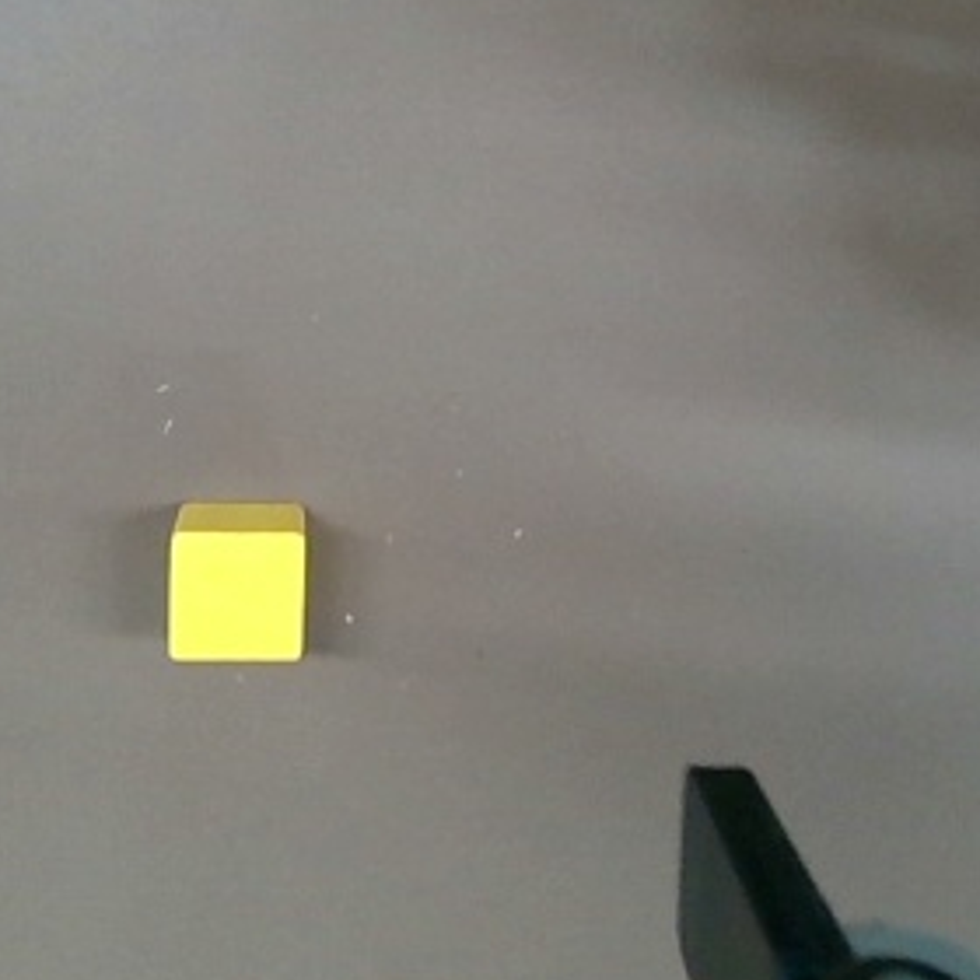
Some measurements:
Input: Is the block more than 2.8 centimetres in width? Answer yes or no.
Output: Yes.
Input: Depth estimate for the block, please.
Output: 49.8 centimetres.
